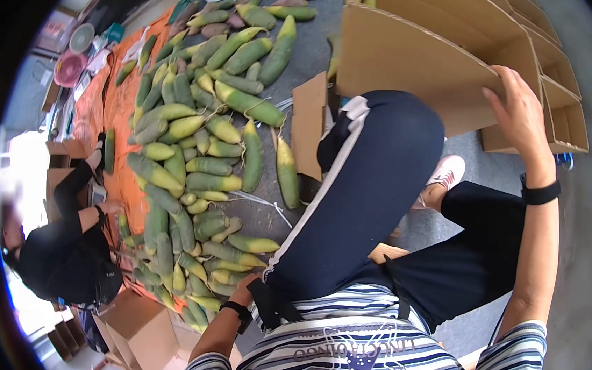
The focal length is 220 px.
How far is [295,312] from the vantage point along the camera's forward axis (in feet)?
0.954

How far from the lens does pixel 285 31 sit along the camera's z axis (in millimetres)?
582

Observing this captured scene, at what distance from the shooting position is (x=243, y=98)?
0.611 m

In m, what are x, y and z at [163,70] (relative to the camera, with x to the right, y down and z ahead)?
(-0.501, -0.422, 0.599)

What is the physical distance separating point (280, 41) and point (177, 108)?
38.6cm

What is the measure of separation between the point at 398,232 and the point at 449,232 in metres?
0.199

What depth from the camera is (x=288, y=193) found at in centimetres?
64.0

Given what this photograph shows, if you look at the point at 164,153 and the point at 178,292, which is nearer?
the point at 164,153

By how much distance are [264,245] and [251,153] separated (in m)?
0.289

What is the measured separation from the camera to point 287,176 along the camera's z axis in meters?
0.623

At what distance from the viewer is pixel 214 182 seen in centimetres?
66.0

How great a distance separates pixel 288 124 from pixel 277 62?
209 mm

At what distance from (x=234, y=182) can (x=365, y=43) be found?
1.758 feet

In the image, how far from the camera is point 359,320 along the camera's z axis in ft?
0.735

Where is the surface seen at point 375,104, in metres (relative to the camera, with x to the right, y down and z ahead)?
(0.082, -0.086, 0.205)

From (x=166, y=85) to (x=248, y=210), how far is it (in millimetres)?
515

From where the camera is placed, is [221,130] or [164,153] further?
[221,130]

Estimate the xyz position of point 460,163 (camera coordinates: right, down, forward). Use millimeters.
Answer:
(500, -74, 520)

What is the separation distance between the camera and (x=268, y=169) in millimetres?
693

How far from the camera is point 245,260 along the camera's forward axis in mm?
684

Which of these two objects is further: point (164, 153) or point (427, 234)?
point (427, 234)
